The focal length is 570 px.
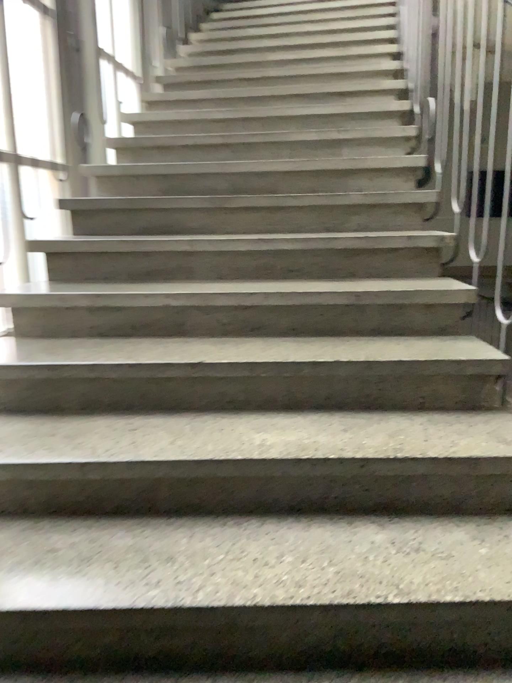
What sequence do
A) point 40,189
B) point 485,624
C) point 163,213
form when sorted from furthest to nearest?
1. point 40,189
2. point 163,213
3. point 485,624

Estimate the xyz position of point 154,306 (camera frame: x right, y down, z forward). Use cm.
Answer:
(-34, -9, 191)

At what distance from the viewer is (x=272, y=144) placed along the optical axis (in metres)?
2.94

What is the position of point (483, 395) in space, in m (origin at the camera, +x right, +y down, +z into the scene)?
(0.66, 0.18, 1.65)

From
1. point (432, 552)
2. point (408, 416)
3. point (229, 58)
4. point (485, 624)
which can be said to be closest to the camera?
point (485, 624)

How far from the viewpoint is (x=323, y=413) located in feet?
5.40

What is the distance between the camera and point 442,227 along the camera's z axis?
7.62ft

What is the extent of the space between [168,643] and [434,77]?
7.71 ft

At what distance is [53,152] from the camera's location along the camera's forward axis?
2.82 meters

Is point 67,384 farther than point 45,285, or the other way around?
point 45,285

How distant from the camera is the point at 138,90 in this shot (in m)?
3.57

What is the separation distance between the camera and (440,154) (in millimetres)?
2348

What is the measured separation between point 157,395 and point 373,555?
2.52 ft

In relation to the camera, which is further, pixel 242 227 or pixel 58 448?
pixel 242 227

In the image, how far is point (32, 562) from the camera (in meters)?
1.22

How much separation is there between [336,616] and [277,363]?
0.73m

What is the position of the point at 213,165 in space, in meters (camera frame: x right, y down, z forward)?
(-0.21, -0.84, 2.85)

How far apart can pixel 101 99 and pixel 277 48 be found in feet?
4.82

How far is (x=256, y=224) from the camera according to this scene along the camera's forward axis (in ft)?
7.59

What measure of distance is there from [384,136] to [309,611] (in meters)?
2.42

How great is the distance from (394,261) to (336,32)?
2955mm

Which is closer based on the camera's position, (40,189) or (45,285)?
(45,285)

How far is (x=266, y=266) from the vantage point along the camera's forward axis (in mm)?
2152
